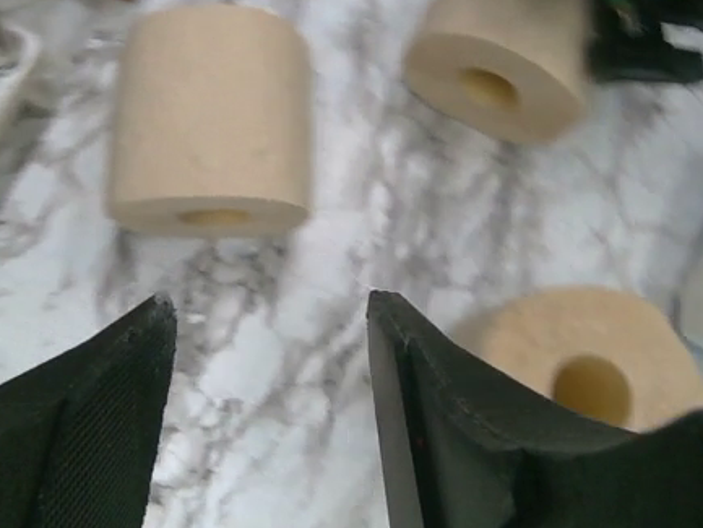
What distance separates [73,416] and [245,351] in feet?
1.048

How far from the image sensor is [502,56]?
355 mm

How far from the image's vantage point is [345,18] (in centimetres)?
44.5

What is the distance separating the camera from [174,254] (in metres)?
0.402

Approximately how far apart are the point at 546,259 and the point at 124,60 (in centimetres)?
29.2

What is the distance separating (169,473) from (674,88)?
0.433 metres

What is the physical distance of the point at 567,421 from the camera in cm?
7.7

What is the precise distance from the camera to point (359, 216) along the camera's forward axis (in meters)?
0.421

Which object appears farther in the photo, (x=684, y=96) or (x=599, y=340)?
(x=684, y=96)

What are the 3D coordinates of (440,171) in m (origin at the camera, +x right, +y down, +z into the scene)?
(0.060, -0.063, 0.434)

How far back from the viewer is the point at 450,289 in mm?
420

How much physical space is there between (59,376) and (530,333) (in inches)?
10.04

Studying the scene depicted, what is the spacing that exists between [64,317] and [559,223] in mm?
328

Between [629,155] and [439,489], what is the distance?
426 mm

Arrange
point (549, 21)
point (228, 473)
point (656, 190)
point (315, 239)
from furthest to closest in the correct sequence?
point (656, 190) > point (315, 239) > point (228, 473) > point (549, 21)

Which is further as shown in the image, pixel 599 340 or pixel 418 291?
pixel 418 291

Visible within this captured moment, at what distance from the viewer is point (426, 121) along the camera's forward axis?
439 millimetres

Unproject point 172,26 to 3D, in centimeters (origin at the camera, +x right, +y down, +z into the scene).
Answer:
(-9.4, -12.5, 32.3)

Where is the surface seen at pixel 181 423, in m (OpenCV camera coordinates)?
(-0.104, 0.096, 0.385)

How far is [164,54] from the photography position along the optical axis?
0.321 metres

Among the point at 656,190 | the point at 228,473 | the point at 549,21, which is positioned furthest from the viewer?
the point at 656,190

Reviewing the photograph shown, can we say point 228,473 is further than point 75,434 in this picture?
Yes

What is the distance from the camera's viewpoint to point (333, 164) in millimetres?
425
